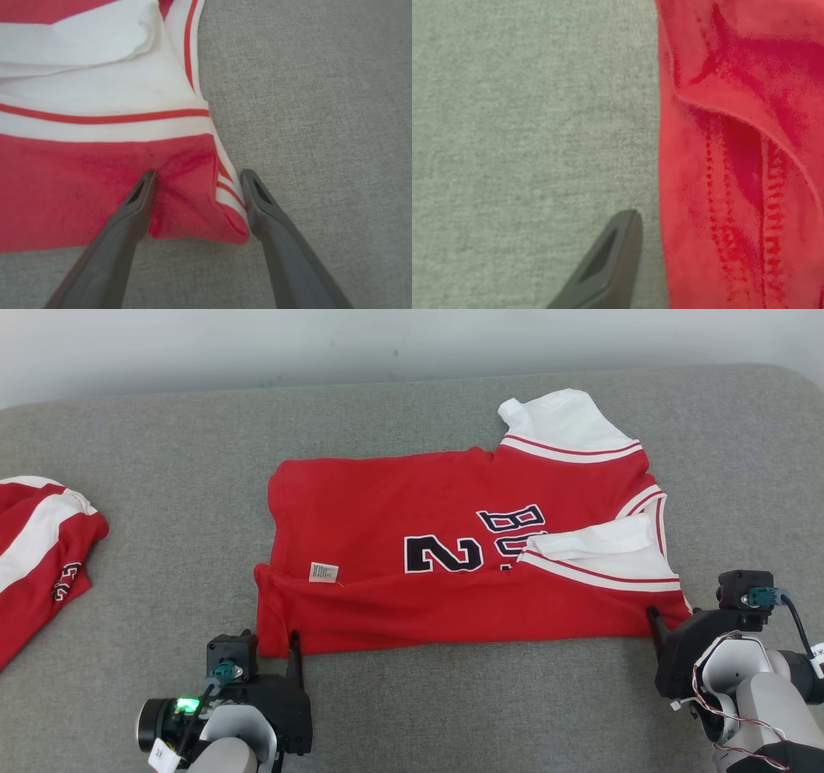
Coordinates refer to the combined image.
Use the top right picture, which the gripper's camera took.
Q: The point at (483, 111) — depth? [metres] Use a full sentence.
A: Relative to the camera, the point at (483, 111) sits at a depth of 0.144 m.
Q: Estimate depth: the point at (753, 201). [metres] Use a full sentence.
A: In camera coordinates, the point at (753, 201) has a depth of 0.104 m.
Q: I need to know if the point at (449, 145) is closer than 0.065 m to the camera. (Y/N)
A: N
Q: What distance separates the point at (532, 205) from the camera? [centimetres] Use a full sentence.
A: From the viewpoint of this photo, the point at (532, 205) is 12.1 cm away.
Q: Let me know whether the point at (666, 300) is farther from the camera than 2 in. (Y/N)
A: Y
